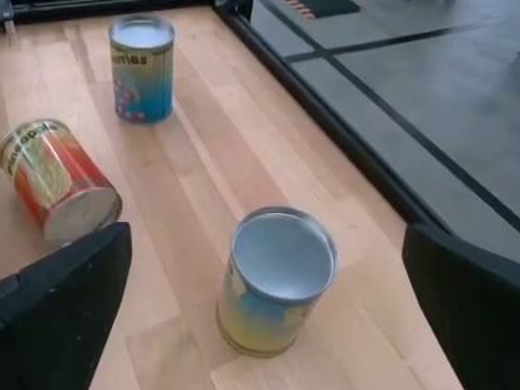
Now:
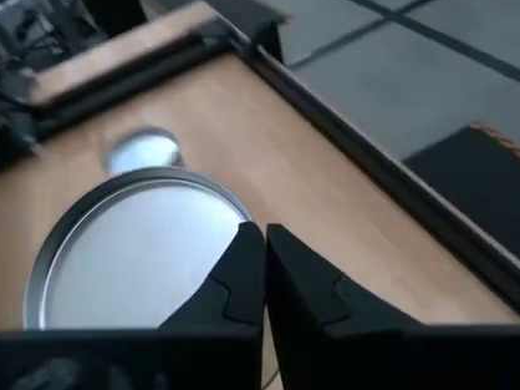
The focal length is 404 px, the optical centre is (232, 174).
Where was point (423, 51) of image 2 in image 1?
[342, 89]
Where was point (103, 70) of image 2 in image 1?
out of view
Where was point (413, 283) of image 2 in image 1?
[331, 185]
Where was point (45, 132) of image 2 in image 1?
[18, 17]
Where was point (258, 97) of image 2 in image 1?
[227, 43]
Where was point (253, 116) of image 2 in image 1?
[221, 55]
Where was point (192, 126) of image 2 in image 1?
hidden
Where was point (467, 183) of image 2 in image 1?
hidden
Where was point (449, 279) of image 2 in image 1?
[357, 187]
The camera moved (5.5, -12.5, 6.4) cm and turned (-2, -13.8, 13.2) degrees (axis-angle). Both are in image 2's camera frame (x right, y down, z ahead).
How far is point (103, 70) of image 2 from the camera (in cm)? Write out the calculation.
Match in image 1: out of view, so can't triangulate
Depth by eye: about 61.7 cm
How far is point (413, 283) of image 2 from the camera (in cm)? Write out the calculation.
Match in image 1: (331, 185)
Lens distortion: small
Without the rotation = (331, 185) rotated by (2, 13.8, -13.2) degrees = (440, 134)
Parallax in y = 134 - 283 = -149 px
Pixels from centre = 134 - 174 = -40 px
Depth = (focal length * move down - pixels from centre * move ahead) / parallax = (404 * (-12.5) - (-40) * 6.4) / (-149) = (-5050 - (-256)) / (-149) = -4794 / (-149) = 32.2 cm
